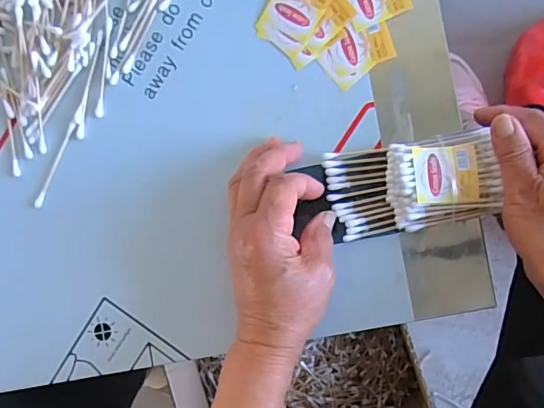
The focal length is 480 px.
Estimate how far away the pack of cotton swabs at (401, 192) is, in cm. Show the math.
Endpoints: (326, 198), (500, 169)
Physical size ≈ 12.3 cm
Apparent size = √((500 - 326)² + (198 - 169)²) = 176 px
Distance from the camera = focal length · physical size / apparent size = 480 · 12.3 / 176 = 33.5 cm
